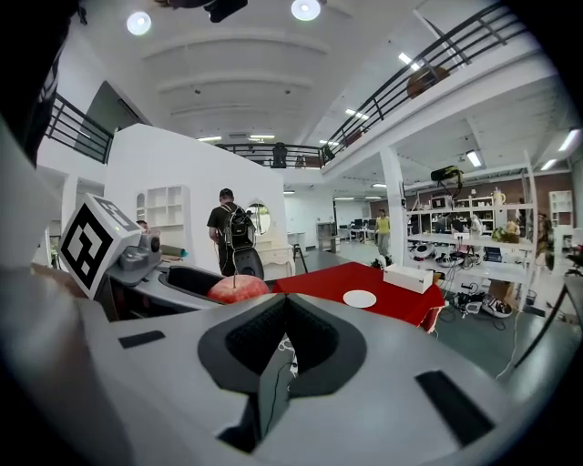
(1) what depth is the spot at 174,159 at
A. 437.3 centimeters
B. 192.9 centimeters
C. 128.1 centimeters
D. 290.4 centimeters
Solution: B
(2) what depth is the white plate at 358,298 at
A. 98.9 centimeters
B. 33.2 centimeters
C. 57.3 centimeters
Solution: C
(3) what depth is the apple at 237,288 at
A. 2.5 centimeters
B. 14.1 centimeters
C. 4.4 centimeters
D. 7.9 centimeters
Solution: B
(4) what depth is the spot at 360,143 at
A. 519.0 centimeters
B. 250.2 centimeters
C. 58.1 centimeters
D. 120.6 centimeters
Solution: B
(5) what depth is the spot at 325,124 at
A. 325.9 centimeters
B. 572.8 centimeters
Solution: B
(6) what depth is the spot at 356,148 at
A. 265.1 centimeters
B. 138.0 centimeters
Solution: A
